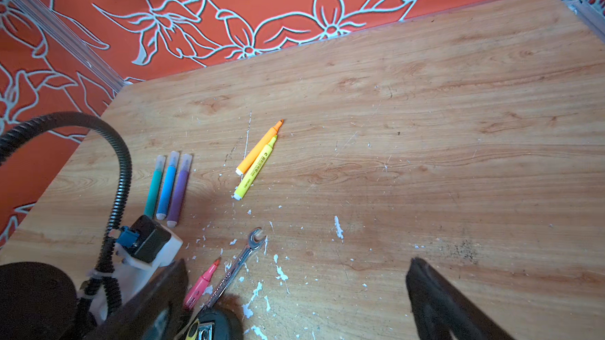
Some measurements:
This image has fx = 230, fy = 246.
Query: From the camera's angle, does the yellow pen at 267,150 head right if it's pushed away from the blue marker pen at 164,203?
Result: yes
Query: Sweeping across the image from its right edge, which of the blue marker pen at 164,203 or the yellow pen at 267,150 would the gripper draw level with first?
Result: the yellow pen
